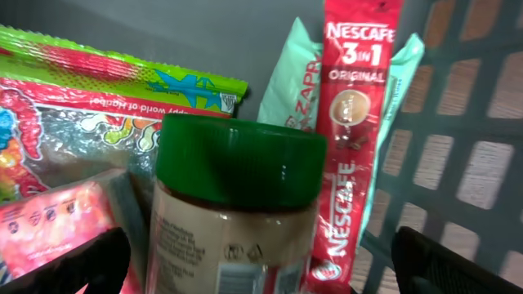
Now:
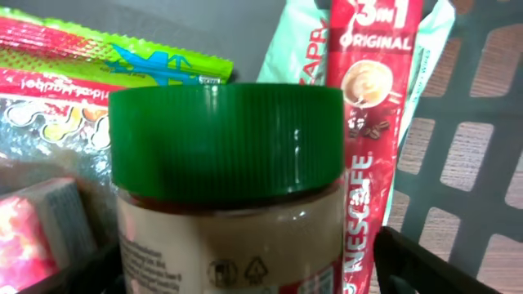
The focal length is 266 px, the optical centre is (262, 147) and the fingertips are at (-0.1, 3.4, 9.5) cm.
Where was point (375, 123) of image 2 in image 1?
[357, 138]
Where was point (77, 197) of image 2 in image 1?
[129, 183]
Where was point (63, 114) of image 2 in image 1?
[118, 124]
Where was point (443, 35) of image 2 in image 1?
[414, 67]
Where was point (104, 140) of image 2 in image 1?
[147, 144]
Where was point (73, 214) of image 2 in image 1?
[127, 196]
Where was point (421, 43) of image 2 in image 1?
[394, 74]
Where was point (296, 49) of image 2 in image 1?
[295, 76]
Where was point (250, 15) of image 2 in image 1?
[259, 44]
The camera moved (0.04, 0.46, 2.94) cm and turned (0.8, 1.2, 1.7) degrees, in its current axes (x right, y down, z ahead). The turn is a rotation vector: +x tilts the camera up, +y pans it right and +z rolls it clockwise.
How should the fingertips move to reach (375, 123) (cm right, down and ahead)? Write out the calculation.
In image 1: (357, 138)
Lens distortion: small
Without the rotation = (357, 138) rotated by (-0.8, -1.2, -1.7) degrees = (350, 139)
Parallax in x = 350 - 375 = -25 px
Pixels from centre = 350 - 262 = 88 px
Depth = (focal length × move right - pixels from centre × move ahead) / parallax = (266 × 0.04 - 88 × 2.94) / (-25) = (10.64 - 258.72) / (-25) = -248.08 / (-25) = 9.9 cm
Right of the camera = (x - centre x) × depth / focal length = (375 - 262) × 9.9 / 266 = 4.2 cm
Down from the camera = (y - centre y) × depth / focal length = (123 - 147) × 9.9 / 266 = -0.9 cm
Offset = (right, down, depth) - fingertips = (4.2, -0.9, 9.9) - (-0.1, 3.4, 9.5) = (4.3, -4.3, 0.4) cm
Is that point where the fingertips would close? no
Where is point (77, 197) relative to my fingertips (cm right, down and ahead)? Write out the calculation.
In image 1: (129, 183)
Lens distortion: small
Without the rotation = (129, 183) rotated by (-0.8, -1.2, -1.7) degrees = (123, 191)
Parallax in x = 123 - 77 = 46 px
Pixels from centre = 123 - 262 = -139 px
Depth = (focal length × move right - pixels from centre × move ahead) / parallax = (266 × 0.04 - (-139) × 2.94) / 46 = (10.64 - (-408.66)) / 46 = 419.3 / 46 = 9.1 cm
Right of the camera = (x - centre x) × depth / focal length = (77 - 262) × 9.1 / 266 = -6.3 cm
Down from the camera = (y - centre y) × depth / focal length = (197 - 147) × 9.1 / 266 = 1.7 cm
Offset = (right, down, depth) - fingertips = (-6.3, 1.7, 9.1) - (-0.1, 3.4, 9.5) = (-6.2, -1.7, -0.4) cm
Is that point where the fingertips would close? no
